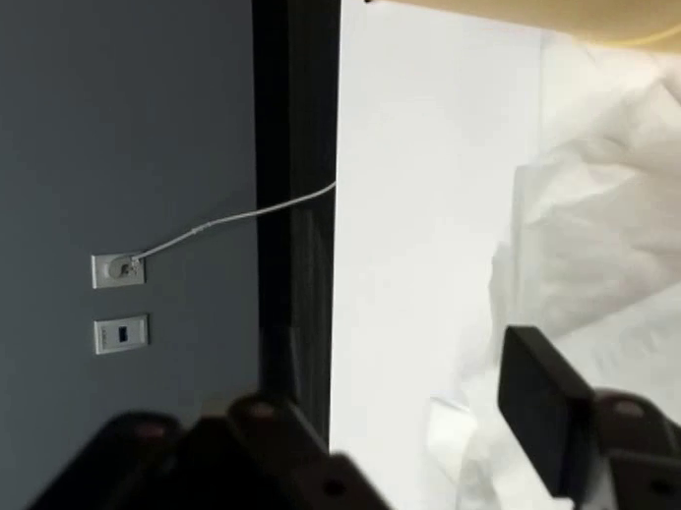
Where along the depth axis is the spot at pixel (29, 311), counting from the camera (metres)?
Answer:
Its depth is about 1.302 metres.
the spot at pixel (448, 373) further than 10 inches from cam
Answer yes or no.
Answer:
Yes.
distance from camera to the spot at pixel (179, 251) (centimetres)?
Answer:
It's about 148.2 centimetres away.
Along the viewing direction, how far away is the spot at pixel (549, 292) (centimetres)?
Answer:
I'd say 31.9 centimetres.
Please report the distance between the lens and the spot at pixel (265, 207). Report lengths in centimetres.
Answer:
Maybe 160.3 centimetres.
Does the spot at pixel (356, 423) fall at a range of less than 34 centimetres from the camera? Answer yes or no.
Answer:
No.
